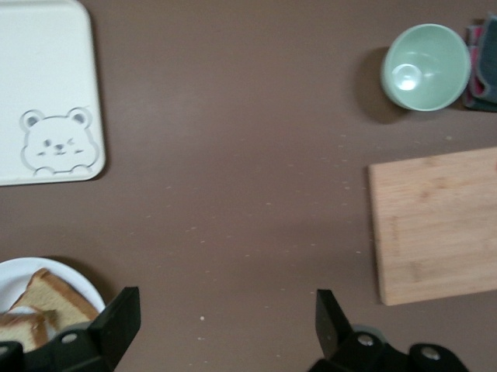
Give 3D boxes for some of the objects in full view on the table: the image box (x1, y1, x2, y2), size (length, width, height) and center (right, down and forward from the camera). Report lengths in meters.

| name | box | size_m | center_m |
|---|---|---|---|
| light green bowl | [381, 24, 471, 111] | [0.123, 0.114, 0.055] | [0.253, -0.172, 0.450] |

